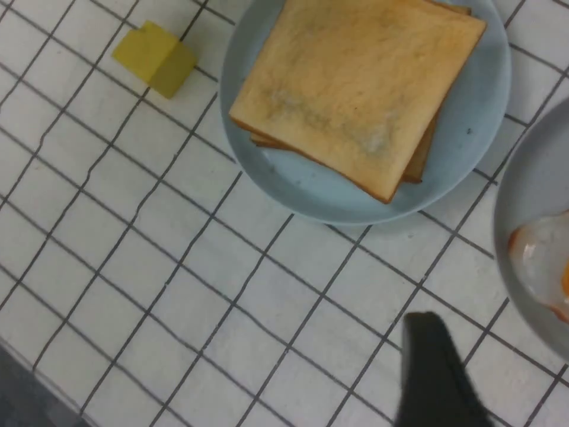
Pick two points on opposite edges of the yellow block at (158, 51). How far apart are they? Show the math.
Actual span ≈ 3.7 cm
Opposite edges: (139, 78), (172, 34)
Span in the image = √((172 - 139)² + (78 - 34)²) = 55 px
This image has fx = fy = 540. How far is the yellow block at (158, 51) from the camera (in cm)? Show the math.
Distance from the camera = focal length · actual span / span in the image = 540 · 3.7 / 55 = 36.3 cm
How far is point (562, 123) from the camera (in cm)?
33.2
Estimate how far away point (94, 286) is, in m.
0.39
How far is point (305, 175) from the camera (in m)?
0.37
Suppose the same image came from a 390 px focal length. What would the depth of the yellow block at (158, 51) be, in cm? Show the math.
Distance from the camera = focal length · actual span / span in the image = 390 · 3.7 / 55 = 26.2 cm
